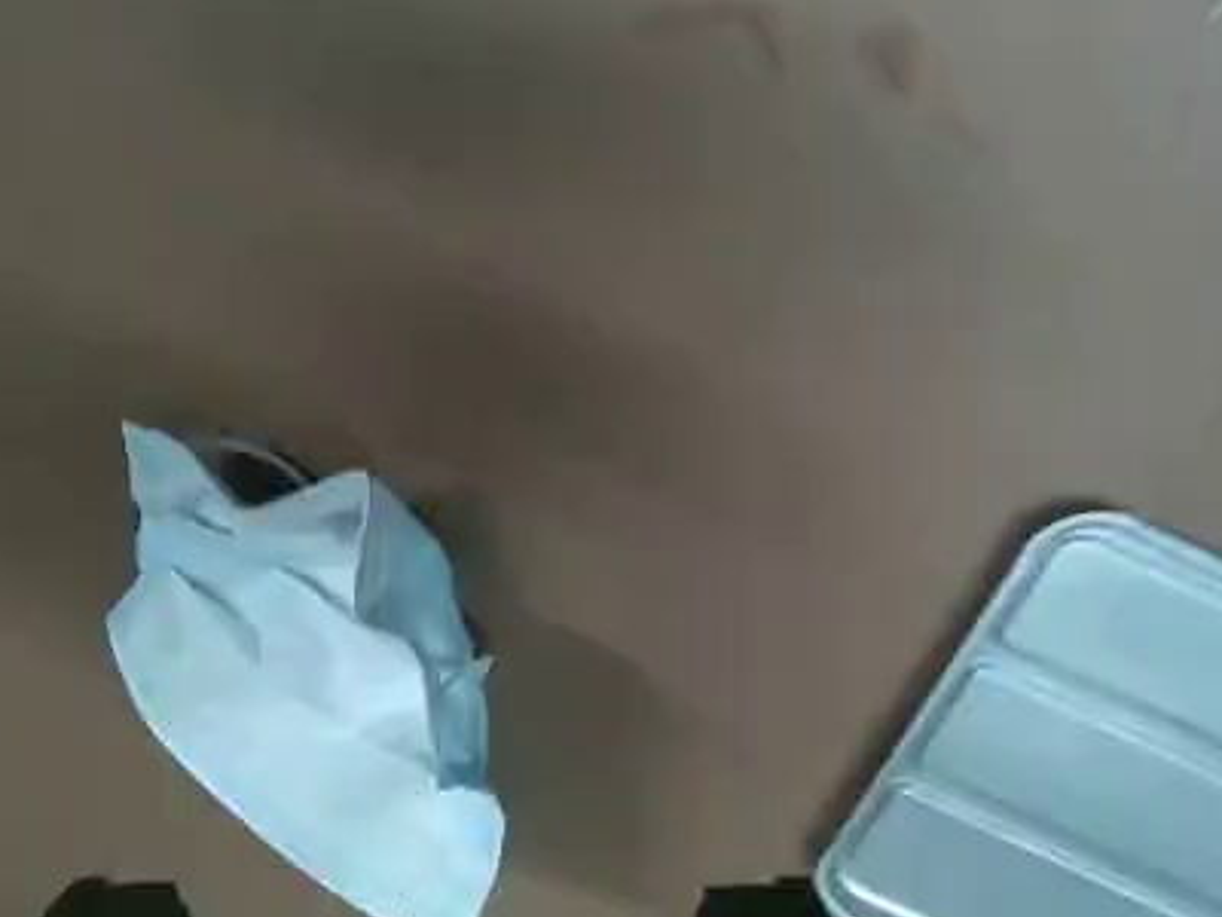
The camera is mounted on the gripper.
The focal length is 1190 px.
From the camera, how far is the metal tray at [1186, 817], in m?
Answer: ~0.32 metres
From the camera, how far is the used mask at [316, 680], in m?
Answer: ~0.34 metres
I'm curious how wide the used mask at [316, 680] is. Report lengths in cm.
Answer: ~10 centimetres
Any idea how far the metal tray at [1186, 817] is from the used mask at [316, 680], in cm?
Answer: ~25 centimetres
